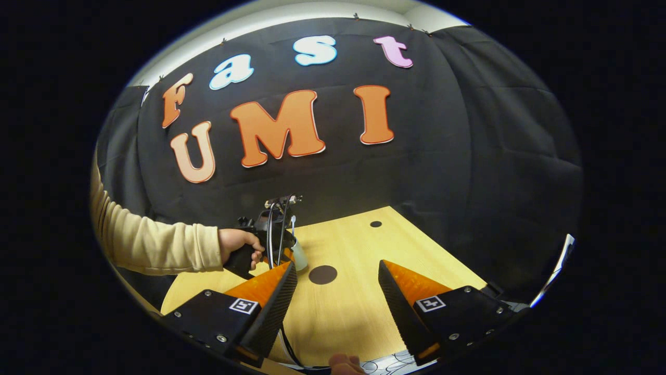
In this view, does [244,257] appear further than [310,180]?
No

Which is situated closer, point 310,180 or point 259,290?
point 259,290

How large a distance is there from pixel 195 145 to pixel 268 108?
1.370 ft

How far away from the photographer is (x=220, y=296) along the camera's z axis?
0.07 meters

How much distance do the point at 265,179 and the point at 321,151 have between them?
0.28 m

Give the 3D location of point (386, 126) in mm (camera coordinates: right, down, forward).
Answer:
(233, -323, 661)

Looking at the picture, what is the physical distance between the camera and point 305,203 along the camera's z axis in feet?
2.43

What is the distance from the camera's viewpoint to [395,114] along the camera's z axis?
643mm

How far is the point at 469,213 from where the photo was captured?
2.638 ft

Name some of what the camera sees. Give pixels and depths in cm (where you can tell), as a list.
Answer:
- cup (299, 256)
- cream sleeve (156, 245)
- dark round coaster (322, 274): 41.5 cm

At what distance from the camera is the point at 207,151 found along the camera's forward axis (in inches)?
23.40

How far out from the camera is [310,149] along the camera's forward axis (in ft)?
2.16

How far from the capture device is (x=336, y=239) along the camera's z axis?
586 mm

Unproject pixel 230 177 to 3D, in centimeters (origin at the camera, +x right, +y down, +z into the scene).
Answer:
(-46.9, -7.4, 65.6)

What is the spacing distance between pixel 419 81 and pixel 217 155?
1.06m

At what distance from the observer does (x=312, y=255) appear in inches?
20.07

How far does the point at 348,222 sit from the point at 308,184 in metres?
0.25

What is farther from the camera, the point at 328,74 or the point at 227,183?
the point at 227,183
